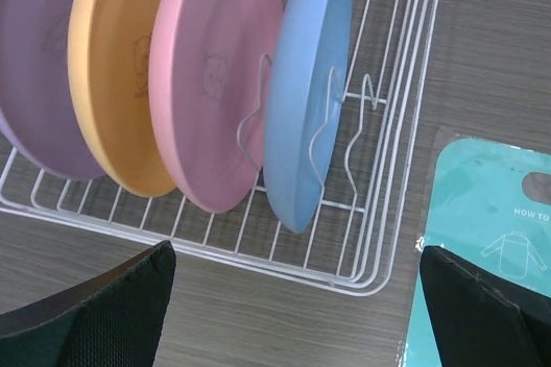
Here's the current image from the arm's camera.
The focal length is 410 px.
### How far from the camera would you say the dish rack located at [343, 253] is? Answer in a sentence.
That's 37.4 centimetres.

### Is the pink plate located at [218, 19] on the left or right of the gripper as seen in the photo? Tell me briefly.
Should be left.

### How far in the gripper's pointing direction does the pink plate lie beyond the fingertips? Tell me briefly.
Around 19.6 centimetres to go.

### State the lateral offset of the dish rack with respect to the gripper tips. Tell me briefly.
3.4 centimetres right, approximately.

